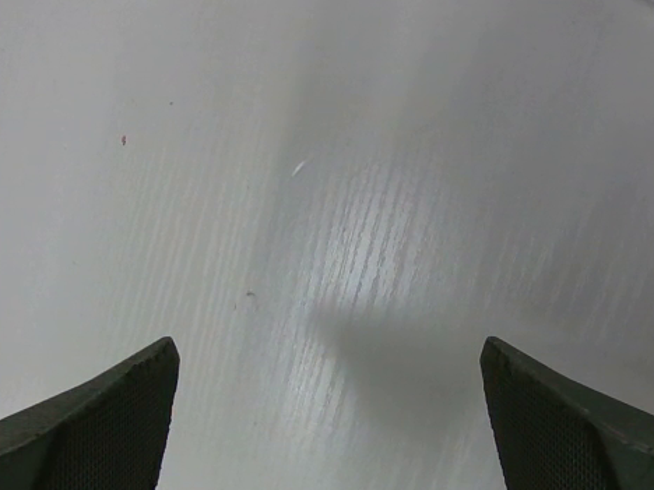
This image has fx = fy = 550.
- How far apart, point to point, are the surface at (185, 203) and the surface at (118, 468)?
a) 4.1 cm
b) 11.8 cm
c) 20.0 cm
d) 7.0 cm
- b)
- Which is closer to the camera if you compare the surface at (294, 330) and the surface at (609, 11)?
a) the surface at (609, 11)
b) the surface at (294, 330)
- a)
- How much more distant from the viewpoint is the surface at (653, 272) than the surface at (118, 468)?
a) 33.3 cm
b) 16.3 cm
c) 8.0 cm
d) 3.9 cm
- d)
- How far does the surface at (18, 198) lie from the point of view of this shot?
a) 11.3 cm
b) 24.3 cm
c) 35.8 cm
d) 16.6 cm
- b)
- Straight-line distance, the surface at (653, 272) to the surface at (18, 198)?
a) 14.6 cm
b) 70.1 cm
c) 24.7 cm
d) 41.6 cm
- c)
